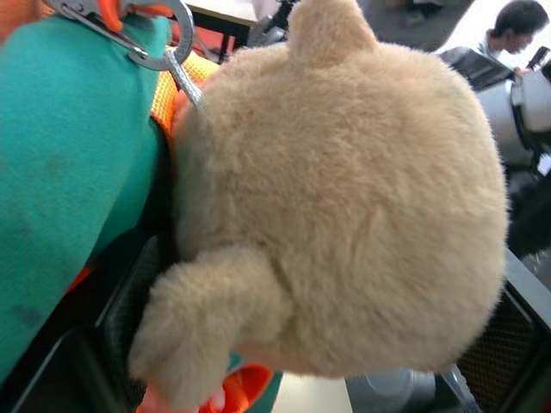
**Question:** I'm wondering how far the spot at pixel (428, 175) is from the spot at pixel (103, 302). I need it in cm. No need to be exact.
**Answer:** 6 cm

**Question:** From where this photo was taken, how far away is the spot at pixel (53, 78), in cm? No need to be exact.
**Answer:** 6 cm

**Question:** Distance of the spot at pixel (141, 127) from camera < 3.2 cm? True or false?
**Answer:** false

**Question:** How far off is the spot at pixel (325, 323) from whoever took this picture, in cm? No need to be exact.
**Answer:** 6 cm

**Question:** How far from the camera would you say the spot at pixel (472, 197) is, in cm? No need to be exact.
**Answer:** 6 cm

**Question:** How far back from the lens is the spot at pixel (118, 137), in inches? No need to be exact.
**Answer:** 3 in

